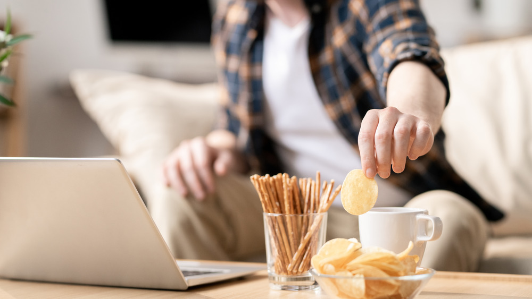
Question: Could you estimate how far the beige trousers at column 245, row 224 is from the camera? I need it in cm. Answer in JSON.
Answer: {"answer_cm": 177}

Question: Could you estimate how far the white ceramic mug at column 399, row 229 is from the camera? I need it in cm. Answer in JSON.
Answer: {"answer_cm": 100}

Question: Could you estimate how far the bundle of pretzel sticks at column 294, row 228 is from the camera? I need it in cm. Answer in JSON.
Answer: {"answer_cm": 103}

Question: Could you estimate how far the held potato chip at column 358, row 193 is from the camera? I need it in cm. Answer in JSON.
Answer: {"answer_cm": 96}

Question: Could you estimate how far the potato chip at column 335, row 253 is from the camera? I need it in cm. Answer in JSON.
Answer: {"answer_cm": 92}

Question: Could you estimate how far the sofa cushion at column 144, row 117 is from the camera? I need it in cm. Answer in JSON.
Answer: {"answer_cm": 210}

